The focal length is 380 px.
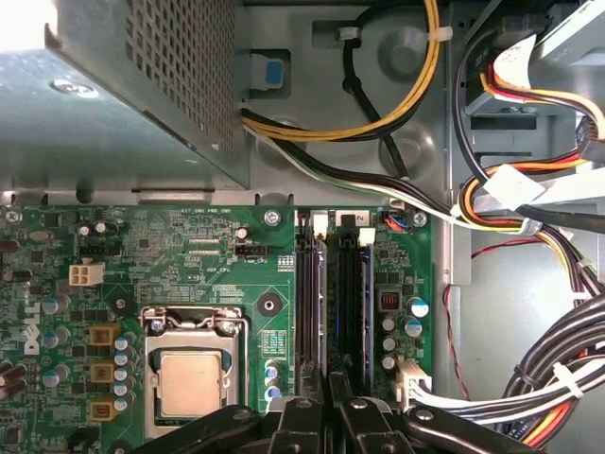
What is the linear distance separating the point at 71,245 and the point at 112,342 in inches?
2.12

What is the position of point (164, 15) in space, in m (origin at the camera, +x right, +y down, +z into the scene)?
(-0.030, -0.047, 0.081)

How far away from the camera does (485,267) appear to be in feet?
0.648

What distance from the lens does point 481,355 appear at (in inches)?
7.76

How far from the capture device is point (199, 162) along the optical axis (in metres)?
0.121

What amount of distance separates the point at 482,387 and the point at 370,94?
166mm

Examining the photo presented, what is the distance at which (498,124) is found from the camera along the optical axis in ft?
0.620

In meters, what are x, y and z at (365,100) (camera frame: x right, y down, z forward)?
(0.033, -0.068, 0.193)

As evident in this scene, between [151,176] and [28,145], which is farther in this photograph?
[151,176]

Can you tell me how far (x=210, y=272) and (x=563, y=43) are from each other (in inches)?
6.56

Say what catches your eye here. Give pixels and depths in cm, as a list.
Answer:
- processor socket [190,363]: 18.1 cm

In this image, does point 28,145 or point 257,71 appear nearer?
point 28,145

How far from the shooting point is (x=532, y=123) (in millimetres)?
188

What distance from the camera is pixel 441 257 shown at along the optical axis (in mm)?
194

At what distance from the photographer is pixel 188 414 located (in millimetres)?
182

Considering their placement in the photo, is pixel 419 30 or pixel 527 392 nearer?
pixel 527 392

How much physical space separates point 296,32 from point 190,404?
0.647 ft

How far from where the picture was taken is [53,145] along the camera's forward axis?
9.9 centimetres
